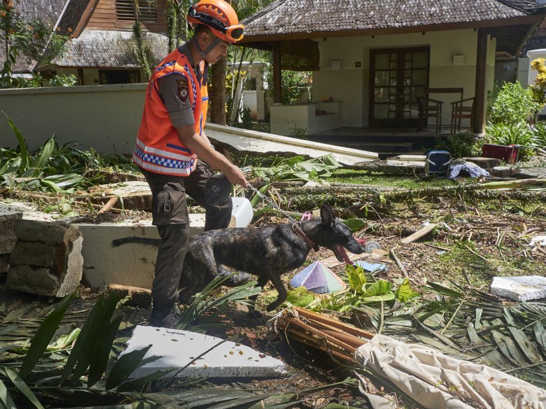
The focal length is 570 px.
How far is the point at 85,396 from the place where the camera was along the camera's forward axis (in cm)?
257

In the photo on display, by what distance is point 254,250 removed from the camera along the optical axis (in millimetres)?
4089

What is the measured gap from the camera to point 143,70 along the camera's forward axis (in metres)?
22.5

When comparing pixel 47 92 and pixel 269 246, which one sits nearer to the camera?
pixel 269 246

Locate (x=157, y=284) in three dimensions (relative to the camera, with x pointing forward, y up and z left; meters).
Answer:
(3.86, -0.54, 0.79)

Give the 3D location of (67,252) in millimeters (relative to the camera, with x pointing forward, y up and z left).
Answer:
(4472, -381, 1618)

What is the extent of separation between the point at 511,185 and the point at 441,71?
9005 mm

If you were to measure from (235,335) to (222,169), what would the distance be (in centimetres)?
113

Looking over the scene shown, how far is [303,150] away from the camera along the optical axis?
931 centimetres

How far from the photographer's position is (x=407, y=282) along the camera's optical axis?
13.9 ft

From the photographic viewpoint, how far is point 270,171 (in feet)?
26.8

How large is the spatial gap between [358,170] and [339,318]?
7.41m

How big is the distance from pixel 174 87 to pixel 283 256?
4.56ft

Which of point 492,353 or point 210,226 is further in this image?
point 210,226

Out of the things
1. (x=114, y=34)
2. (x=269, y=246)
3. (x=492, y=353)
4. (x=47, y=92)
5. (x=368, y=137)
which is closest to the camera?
(x=492, y=353)

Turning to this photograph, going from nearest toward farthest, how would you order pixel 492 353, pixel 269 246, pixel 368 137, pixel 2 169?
1. pixel 492 353
2. pixel 269 246
3. pixel 2 169
4. pixel 368 137

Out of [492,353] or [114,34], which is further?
[114,34]

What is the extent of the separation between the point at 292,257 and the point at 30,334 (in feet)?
5.87

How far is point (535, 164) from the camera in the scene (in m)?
11.0

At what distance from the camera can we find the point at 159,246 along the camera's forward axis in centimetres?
406

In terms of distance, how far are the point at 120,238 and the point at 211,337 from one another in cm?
167

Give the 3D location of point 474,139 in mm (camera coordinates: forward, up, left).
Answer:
(12996, 1478, -4599)

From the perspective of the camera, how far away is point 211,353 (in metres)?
3.29
